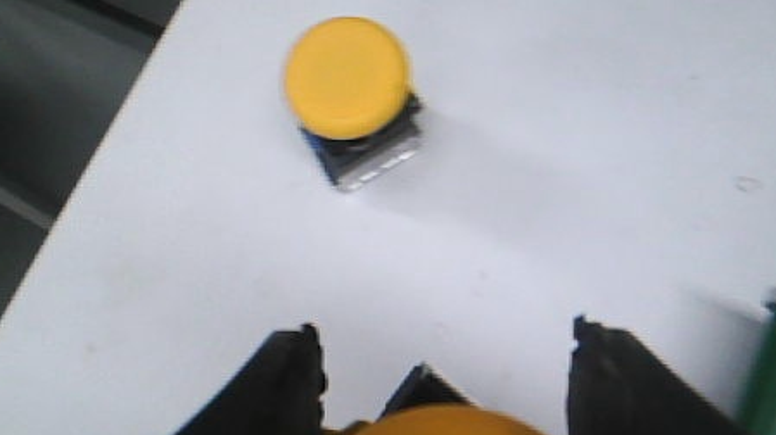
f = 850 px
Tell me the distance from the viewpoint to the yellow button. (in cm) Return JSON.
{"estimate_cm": 25.0}

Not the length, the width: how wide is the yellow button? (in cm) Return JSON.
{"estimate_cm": 3.6}

